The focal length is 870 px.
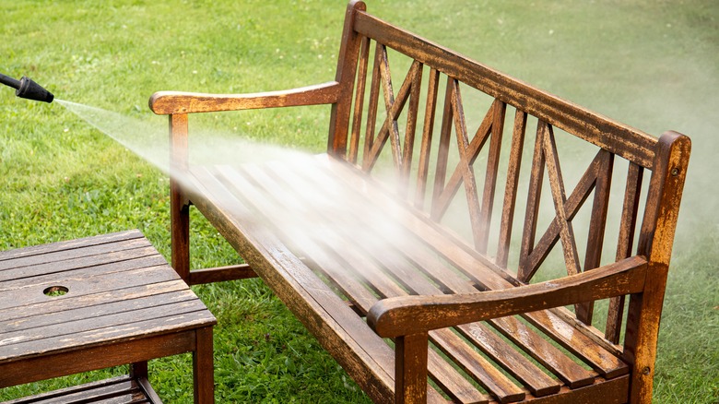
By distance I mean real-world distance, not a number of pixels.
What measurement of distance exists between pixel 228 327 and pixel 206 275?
0.95 feet

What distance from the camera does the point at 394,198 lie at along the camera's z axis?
3916mm

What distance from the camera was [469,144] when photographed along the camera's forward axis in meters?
3.51

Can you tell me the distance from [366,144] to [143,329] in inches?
71.6

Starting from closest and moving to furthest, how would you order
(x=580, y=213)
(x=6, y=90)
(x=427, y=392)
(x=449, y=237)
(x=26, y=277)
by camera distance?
(x=427, y=392), (x=26, y=277), (x=449, y=237), (x=580, y=213), (x=6, y=90)

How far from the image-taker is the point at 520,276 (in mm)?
3174

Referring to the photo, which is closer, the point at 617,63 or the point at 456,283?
the point at 456,283

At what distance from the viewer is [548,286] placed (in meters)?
2.43

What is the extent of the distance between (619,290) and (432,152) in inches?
162

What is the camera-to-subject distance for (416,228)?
3605mm

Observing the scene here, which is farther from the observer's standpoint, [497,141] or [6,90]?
[6,90]

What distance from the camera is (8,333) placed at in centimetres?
264

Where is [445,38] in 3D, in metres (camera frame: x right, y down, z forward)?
(0.93, -1.76, 9.40)

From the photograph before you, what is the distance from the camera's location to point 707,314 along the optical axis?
4230 millimetres

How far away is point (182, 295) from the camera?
2.89 metres

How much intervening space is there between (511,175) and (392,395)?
3.73 feet

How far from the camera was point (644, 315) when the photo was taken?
2.68 metres

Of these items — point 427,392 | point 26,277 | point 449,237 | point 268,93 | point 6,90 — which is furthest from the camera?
point 6,90

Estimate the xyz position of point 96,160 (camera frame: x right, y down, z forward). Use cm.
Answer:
(-179, -28, 595)

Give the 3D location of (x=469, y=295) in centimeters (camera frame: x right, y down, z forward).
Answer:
(29, 25, 233)

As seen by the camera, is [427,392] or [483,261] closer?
[427,392]

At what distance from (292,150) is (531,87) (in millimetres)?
3391

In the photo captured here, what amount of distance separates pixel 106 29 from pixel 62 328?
7.14m
